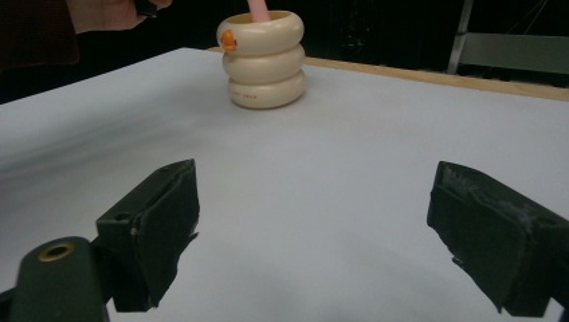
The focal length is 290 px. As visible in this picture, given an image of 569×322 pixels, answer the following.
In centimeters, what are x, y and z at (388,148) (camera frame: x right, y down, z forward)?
(9.8, -1.1, 27.2)

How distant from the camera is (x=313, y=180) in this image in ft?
0.80

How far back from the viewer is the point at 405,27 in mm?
1625

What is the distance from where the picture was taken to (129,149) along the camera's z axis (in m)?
0.31

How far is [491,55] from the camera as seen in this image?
141.6cm

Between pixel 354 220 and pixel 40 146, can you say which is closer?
pixel 354 220

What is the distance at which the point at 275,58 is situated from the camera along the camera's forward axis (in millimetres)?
327

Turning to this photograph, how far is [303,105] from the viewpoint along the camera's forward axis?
0.36m

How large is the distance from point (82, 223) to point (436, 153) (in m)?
0.30

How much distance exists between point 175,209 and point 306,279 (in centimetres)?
11.5

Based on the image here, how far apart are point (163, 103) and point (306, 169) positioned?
258 mm

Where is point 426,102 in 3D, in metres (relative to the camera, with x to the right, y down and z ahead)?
(0.166, -0.068, 0.340)

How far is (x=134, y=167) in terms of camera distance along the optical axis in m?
0.28

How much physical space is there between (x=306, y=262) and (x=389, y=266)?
0.05m

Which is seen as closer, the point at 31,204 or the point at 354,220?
the point at 354,220

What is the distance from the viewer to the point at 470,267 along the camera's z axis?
77 millimetres

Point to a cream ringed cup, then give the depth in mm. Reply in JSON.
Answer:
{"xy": [265, 61], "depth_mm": 325}

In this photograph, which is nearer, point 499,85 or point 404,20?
point 499,85
